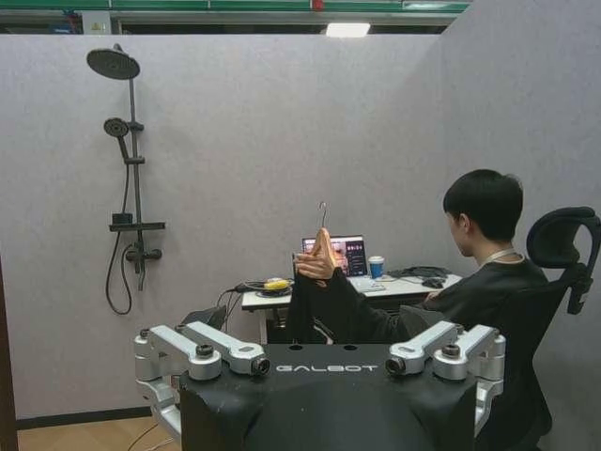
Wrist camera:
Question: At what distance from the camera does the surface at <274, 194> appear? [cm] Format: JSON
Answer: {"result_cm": 214.2}

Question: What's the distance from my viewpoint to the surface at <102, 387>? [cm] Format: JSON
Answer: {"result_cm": 207.3}

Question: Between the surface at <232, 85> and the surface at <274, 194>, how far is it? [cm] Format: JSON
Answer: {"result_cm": 67.2}

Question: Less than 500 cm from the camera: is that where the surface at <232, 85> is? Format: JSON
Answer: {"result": true}

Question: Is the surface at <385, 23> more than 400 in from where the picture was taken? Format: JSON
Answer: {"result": false}

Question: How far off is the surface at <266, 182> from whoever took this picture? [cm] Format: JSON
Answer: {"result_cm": 213.6}

